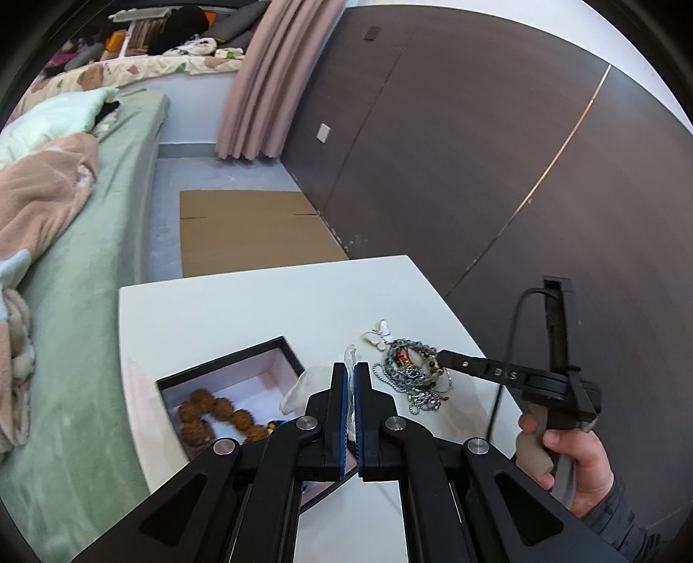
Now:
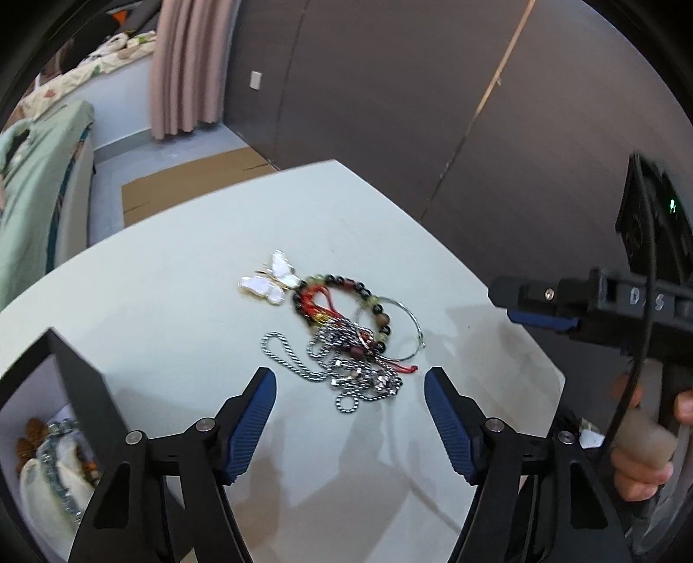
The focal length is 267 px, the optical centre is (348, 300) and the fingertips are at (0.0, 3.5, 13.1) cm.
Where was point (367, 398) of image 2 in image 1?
[423, 408]
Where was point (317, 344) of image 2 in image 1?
[401, 376]
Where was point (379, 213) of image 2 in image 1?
[432, 303]
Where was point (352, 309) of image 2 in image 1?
[418, 361]
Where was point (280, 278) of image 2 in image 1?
[384, 336]
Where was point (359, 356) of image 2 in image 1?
[422, 386]
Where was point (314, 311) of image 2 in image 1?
[403, 359]
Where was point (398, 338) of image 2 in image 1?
[440, 380]
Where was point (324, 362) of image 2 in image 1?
[405, 386]
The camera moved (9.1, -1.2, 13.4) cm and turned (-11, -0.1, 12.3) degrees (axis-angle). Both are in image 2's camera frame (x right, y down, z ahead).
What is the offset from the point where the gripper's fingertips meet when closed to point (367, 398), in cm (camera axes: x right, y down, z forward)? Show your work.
In image 1: (423, 408)
Lens distortion: too large to triangulate
Depth by eye ~ 15.2 cm
Right of the camera ~ 1.1 cm
Down from the camera ~ 5.8 cm
From the fingertips = (right, down, depth) - fingertips = (1.1, 5.8, 15.2) - (0.0, 3.5, 13.1) = (1.1, 2.3, 2.1) cm
Between the fingers? no
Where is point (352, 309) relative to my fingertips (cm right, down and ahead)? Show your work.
In image 1: (418, 361)
Lens distortion: too large to triangulate
Depth by eye ~ 18.6 cm
Right of the camera = (x - centre x) * depth / focal length = (352 - 348) * 18.6 / 267 = 0.3 cm
Down from the camera = (y - centre y) * depth / focal length = (309 - 300) * 18.6 / 267 = 0.6 cm
From the fingertips = (right, down, depth) - fingertips = (0.3, 0.6, 18.6) - (0.0, 3.5, 13.1) = (0.3, -2.9, 5.5) cm
Between the fingers? no
